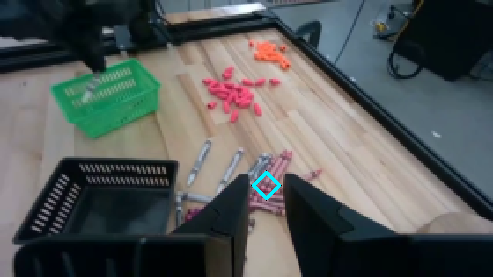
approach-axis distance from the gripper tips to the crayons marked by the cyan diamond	0.231 m
